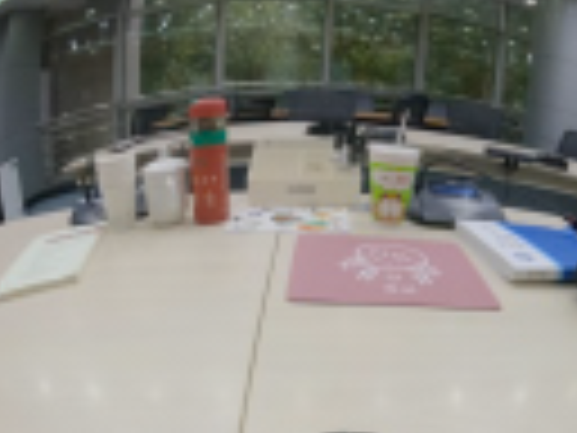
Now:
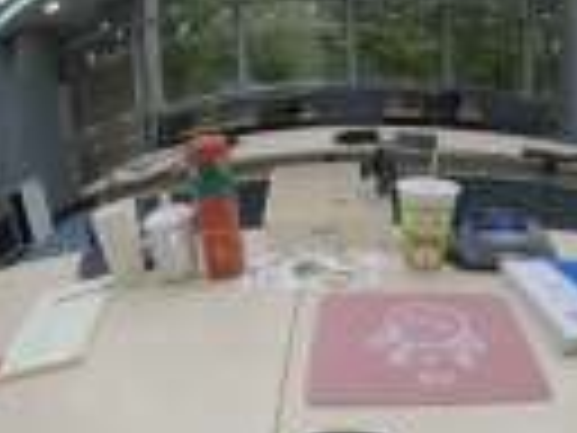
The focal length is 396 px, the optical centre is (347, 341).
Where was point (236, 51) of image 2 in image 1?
[214, 47]
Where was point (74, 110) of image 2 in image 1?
[52, 97]
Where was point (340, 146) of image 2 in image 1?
[311, 136]
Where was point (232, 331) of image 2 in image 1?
[218, 257]
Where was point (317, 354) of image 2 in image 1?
[296, 271]
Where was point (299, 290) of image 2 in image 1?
[278, 232]
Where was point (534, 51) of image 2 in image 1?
[507, 64]
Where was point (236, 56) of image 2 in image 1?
[214, 52]
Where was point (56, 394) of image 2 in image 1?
[51, 305]
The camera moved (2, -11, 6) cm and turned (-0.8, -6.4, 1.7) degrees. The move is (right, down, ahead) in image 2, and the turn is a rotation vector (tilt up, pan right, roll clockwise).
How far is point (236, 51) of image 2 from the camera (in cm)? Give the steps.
Match in image 1: (214, 47)
Lens distortion: too large to triangulate
Estimated depth ≈ 387.8 cm
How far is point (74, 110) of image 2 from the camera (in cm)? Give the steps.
Match in image 1: (52, 97)
Lens distortion: too large to triangulate
Estimated depth ≈ 375.6 cm
